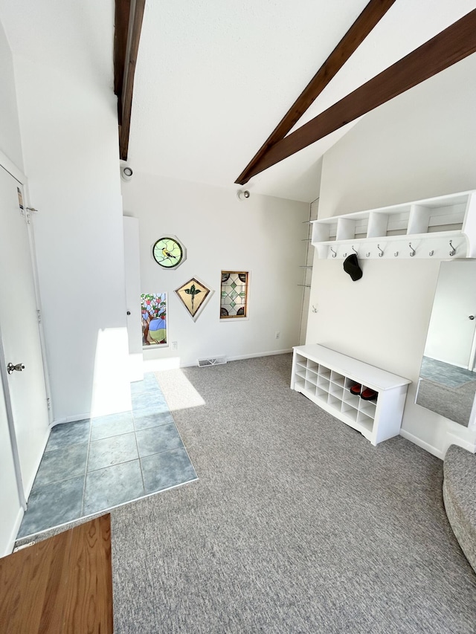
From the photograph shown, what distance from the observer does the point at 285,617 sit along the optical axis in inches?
50.3

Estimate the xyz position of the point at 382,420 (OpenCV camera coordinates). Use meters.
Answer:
(1.35, 0.96, 2.50)

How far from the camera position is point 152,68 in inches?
84.0

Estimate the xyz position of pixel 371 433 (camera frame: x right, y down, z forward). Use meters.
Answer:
(1.27, 1.11, 2.56)

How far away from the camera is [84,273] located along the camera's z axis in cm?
252

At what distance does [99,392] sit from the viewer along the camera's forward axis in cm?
279

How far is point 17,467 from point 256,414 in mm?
2066

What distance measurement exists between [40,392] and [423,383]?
3381mm

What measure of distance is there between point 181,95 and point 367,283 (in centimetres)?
255

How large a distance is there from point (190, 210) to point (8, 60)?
2.16 metres

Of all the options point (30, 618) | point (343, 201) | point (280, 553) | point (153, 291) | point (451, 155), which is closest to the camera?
point (30, 618)

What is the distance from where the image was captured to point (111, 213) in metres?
2.53

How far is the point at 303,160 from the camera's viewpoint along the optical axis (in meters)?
3.44

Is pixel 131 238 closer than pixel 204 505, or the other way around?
pixel 204 505

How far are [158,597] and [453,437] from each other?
96.2 inches

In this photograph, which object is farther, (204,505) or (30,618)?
(204,505)

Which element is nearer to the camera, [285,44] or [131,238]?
[285,44]

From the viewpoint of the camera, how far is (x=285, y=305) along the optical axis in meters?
4.90

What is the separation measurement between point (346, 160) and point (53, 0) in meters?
2.80

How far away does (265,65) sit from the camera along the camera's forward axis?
2148 mm

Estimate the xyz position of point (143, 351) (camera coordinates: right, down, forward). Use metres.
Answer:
(-1.38, 0.51, 3.93)

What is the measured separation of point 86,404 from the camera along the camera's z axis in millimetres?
2748

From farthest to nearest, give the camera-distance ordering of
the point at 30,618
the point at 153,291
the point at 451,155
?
1. the point at 153,291
2. the point at 451,155
3. the point at 30,618
